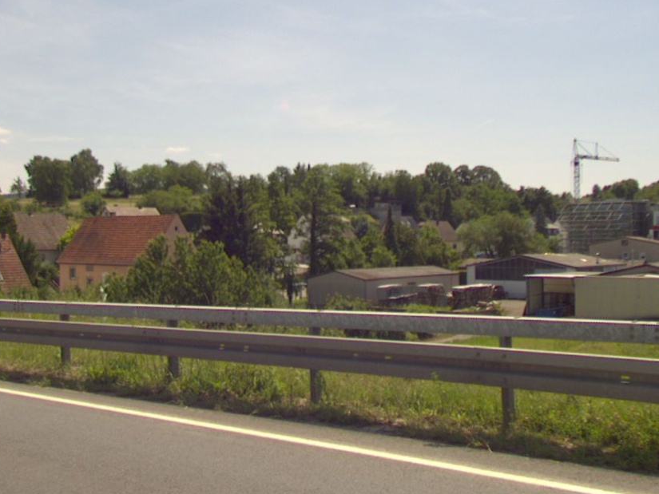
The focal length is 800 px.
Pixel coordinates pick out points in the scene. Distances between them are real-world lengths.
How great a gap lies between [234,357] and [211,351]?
31cm

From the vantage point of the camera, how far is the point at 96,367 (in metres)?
9.86

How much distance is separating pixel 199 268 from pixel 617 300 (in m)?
41.6

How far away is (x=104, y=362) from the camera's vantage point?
985cm

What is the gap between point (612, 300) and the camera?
7689 cm

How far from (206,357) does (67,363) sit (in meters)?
2.79

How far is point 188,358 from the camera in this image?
27.9 feet

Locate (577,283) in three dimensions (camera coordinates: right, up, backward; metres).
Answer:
(23.24, -3.33, -78.51)

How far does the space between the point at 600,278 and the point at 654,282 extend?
4.62 meters

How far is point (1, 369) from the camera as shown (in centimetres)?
1058

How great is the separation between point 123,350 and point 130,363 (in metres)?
0.51

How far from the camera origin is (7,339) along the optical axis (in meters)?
10.3

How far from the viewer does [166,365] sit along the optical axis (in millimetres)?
9227

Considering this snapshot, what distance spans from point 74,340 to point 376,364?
13.8 feet

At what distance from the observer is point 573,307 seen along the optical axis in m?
82.2

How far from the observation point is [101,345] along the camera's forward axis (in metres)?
9.27

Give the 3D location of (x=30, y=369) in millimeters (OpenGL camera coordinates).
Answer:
(-4012, -1608, -10342)

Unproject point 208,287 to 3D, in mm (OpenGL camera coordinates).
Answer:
(-8294, -2657, -53156)
